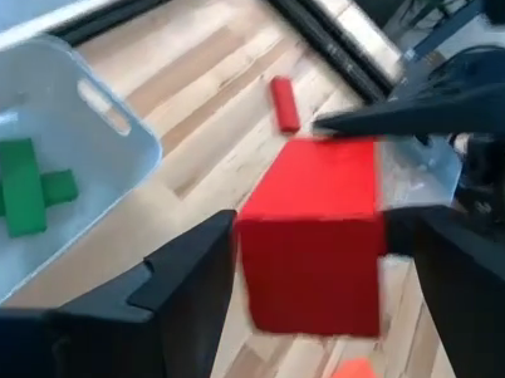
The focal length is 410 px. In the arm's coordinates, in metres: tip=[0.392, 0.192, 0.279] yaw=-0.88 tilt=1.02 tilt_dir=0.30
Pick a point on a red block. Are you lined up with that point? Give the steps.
Red block: at (310, 226)
Spot straight below the gripper: (118, 351)
Gap right in the picture ~ -0.020 m (measured in the arm's xy plane; from this camera angle, the point appears right of the landing spot)
Gap up in the picture ~ -0.010 m (measured in the arm's xy plane; from this camera angle, the point appears above the landing spot)
Picture right, in the arm's axes = (cos(yaw), sin(yaw)) = (cos(-0.88), sin(-0.88)) = (0.637, -0.771)
Picture up, in the arm's axes = (-sin(yaw), cos(yaw)) = (0.771, 0.637)
Move = gap right * picture right + gap up * picture up = -0.020 * (0.637, -0.771) + (-0.010) * (0.771, 0.637) = (-0.020, 0.009) m
New position = tip + move = (0.392, 0.192) + (-0.020, 0.009) = (0.372, 0.201) m
Distance to move = sqrt((-0.020)**2 + 0.009**2) = 0.022 m
Lined up (within 0.02 m)? 0.022 >= 0.02, so no
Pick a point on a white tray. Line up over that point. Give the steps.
White tray: at (9, 96)
Spot straight below the gripper: (118, 351)
Gap right in the picture ~ -0.133 m
Gap up in the picture ~ 0.184 m
Picture right, in the arm's axes = (cos(yaw), sin(yaw)) = (cos(-0.88), sin(-0.88)) = (0.637, -0.771)
Picture up, in the arm's axes = (-sin(yaw), cos(yaw)) = (0.771, 0.637)
Move = gap right * picture right + gap up * picture up = -0.133 * (0.637, -0.771) + 0.184 * (0.771, 0.637) = (0.057, 0.220) m
New position = tip + move = (0.392, 0.192) + (0.057, 0.220) = (0.449, 0.412) m
Distance to move = sqrt(0.057**2 + 0.220**2) = 0.227 m
Lined up already (within 0.02 m)? 0.227 >= 0.02, so no
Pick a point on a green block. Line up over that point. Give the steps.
Green block: at (20, 177)
Spot straight below the gripper: (118, 351)
Gap right in the picture ~ -0.102 m
Gap up in the picture ~ 0.112 m
Picture right, in the arm's axes = (cos(yaw), sin(yaw)) = (cos(-0.88), sin(-0.88)) = (0.637, -0.771)
Picture up, in the arm's axes = (-sin(yaw), cos(yaw)) = (0.771, 0.637)
Move = gap right * picture right + gap up * picture up = -0.102 * (0.637, -0.771) + 0.112 * (0.771, 0.637) = (0.021, 0.150) m
New position = tip + move = (0.392, 0.192) + (0.021, 0.150) = (0.413, 0.342) m
Distance to move = sqrt(0.021**2 + 0.150**2) = 0.151 m
Lined up already (within 0.02 m)? 0.151 >= 0.02, so no
